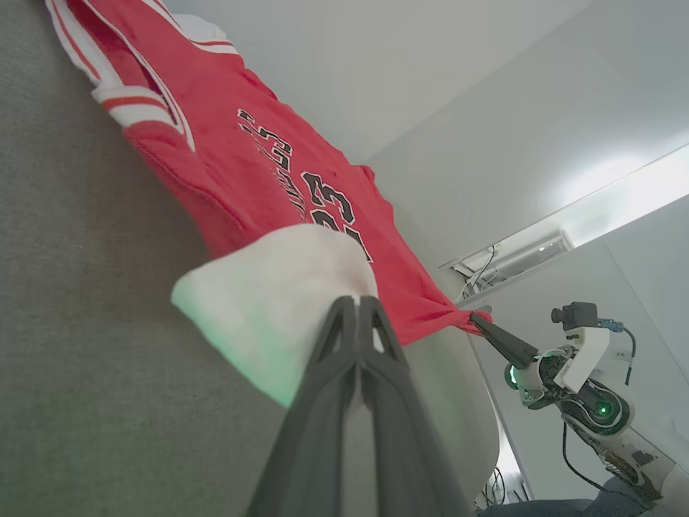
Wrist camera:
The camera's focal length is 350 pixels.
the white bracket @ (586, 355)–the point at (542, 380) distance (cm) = 6.3
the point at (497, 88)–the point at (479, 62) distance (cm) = 8.6
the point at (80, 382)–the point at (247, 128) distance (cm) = 24.7
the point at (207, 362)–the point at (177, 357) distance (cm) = 1.7
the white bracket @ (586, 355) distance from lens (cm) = 43.5
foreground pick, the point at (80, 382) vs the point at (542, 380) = point at (80, 382)
